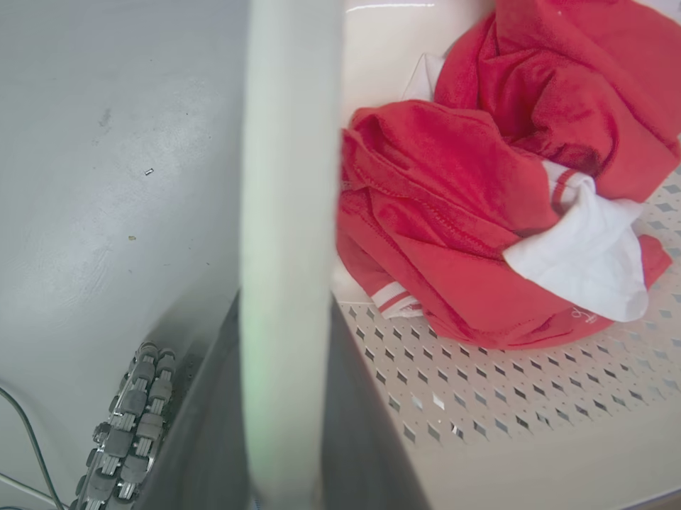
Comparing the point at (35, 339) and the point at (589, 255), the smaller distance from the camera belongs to the point at (589, 255).
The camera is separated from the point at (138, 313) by 0.394 metres.
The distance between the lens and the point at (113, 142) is 0.329 metres.
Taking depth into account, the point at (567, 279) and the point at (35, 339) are 0.525 metres apart.
